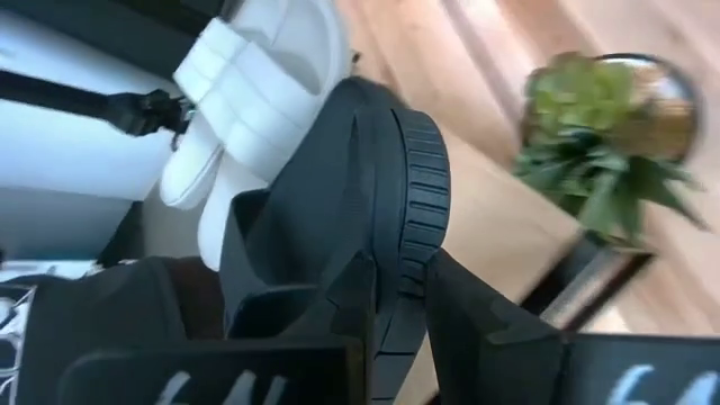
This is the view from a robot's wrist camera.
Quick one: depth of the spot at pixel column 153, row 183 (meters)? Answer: Seen from the camera, the spot at pixel column 153, row 183 lies at a depth of 3.555 meters.
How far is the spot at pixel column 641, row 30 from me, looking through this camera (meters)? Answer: Seen from the camera, the spot at pixel column 641, row 30 lies at a depth of 0.295 meters.
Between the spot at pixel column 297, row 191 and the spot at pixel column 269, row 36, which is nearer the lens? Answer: Between the spot at pixel column 269, row 36 and the spot at pixel column 297, row 191, the lens is nearest to the spot at pixel column 297, row 191.
